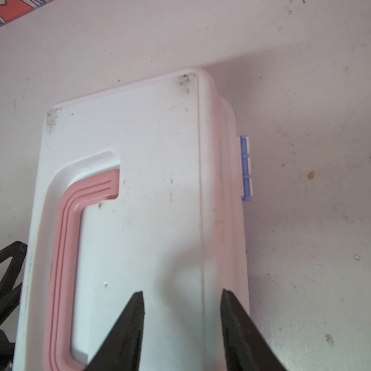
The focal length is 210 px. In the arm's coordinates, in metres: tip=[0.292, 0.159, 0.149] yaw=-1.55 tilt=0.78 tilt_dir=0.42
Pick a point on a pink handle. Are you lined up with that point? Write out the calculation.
Pink handle: at (63, 257)
Where the gripper would land if it went straight down: (183, 298)
Offset right in the picture ≈ -0.088 m
Offset up in the picture ≈ 0.016 m
Picture right, in the arm's axes = (cos(yaw), sin(yaw)) = (cos(-1.55), sin(-1.55)) = (0.021, -1.000)
Picture up, in the arm's axes = (-sin(yaw), cos(yaw)) = (1.000, 0.021)
Move = offset right · picture right + offset up · picture up = -0.088 · (0.021, -1.000) + 0.016 · (1.000, 0.021) = (0.014, 0.088) m
Goal = tip + move = (0.292, 0.159) + (0.014, 0.088) = (0.306, 0.247) m
Distance to move = √(0.014² + 0.088²) = 0.089 m
Lined up (within 0.02 m)? 0.089 ≥ 0.02, so no
